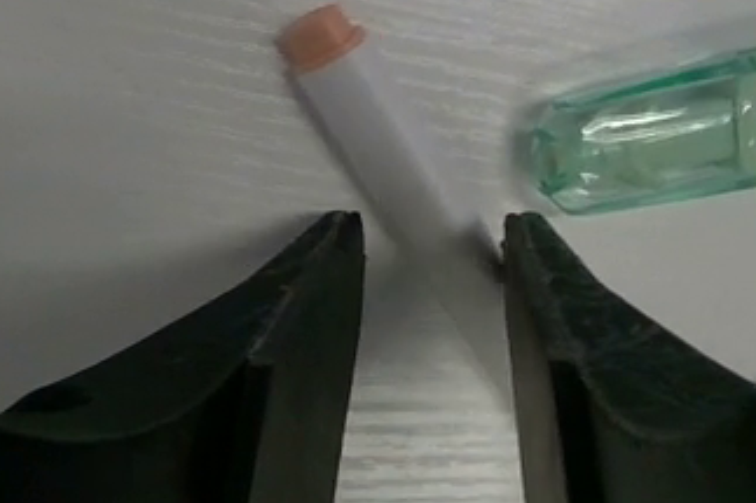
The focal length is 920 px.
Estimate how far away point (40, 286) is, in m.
0.135
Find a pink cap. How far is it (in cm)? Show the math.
Position in the image: (321, 33)
Endpoints: (287, 58), (348, 19)
Size in the image = √((348 − 287)² + (58 − 19)²) = 72 px
Physical size ≈ 1.1 cm
Depth = focal length × physical size / size in the image = 920 × 1.1 / 72 = 14.1 cm
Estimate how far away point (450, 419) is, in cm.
16.0
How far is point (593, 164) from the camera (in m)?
0.155
